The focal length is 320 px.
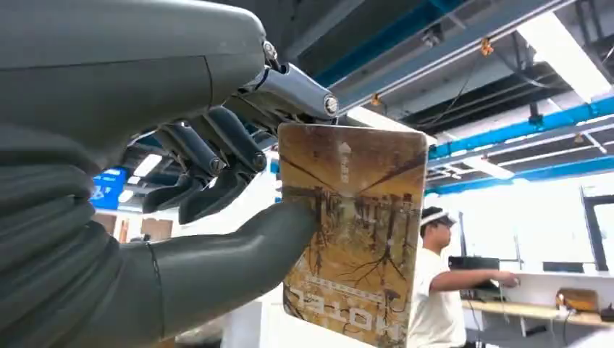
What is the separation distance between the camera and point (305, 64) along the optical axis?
2843 millimetres

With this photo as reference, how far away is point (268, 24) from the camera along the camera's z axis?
2.38 metres

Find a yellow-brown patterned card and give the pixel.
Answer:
(355, 232)
